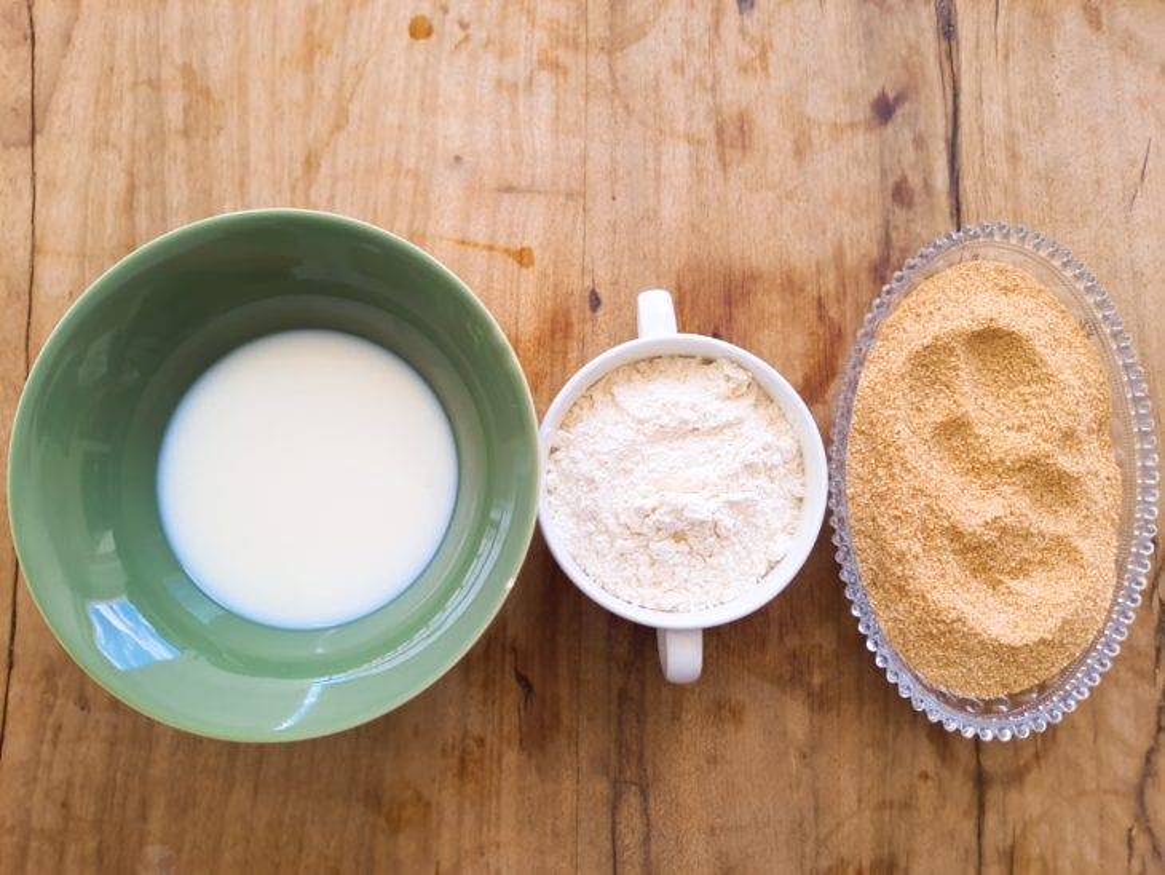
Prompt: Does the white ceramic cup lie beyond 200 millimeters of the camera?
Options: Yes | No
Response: Yes

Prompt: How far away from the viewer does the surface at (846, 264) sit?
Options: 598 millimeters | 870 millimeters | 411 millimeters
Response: 598 millimeters

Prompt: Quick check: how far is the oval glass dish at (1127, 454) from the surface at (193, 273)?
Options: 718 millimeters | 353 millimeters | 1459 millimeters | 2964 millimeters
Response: 353 millimeters

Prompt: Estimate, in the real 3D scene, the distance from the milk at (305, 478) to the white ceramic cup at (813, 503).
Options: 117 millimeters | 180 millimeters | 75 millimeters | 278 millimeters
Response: 180 millimeters

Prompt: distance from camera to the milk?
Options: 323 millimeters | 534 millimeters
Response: 534 millimeters

